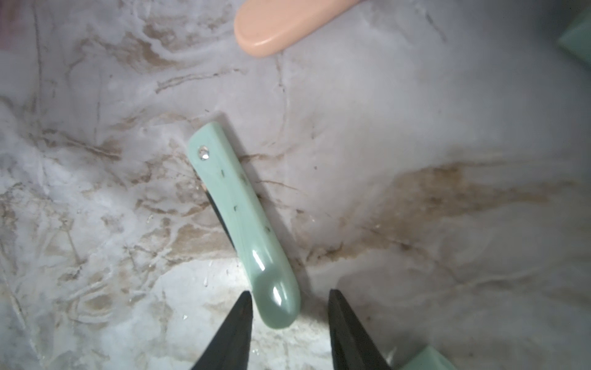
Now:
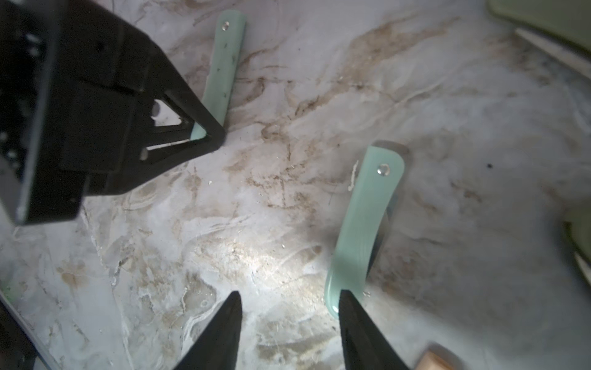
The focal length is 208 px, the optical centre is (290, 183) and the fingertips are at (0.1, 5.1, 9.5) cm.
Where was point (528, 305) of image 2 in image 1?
out of view
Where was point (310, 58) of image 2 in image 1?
[332, 186]
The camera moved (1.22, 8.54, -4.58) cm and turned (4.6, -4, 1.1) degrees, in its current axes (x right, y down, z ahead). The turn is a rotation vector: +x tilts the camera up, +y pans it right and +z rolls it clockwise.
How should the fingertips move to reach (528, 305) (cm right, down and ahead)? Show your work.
Match in image 1: out of view, so can't triangulate
Depth by eye: about 10.0 cm
Right of the camera: about 11.5 cm
Down from the camera: about 5.4 cm
Offset = (right, down, depth) - fingertips = (11.5, 5.4, 10.0) - (0.1, 5.1, 9.5) = (11.4, 0.3, 0.5) cm
Between the fingers? no
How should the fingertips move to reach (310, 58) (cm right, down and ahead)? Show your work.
Match in image 1: (332, 186)
Lens distortion: small
Corrected for the turn = (332, 186) rotated by (-4.6, 4, -1.1) degrees = (348, 202)
Disparity in y = 202 - 58 = 144 px
Pixels from centre = 202 - 183 = 19 px
Depth = (focal length * move down - pixels from centre * move ahead) / disparity = (208 * 8.54 - 19 * (-4.58)) / 144 = (1776.32 - (-87.02)) / 144 = 1863.34 / 144 = 12.9 cm
Right of the camera: about 1.2 cm
Down from the camera: about -7.2 cm
Offset = (right, down, depth) - fingertips = (1.2, -7.2, 12.9) - (0.1, 5.1, 9.5) = (1.1, -12.3, 3.4) cm
Between the fingers? no
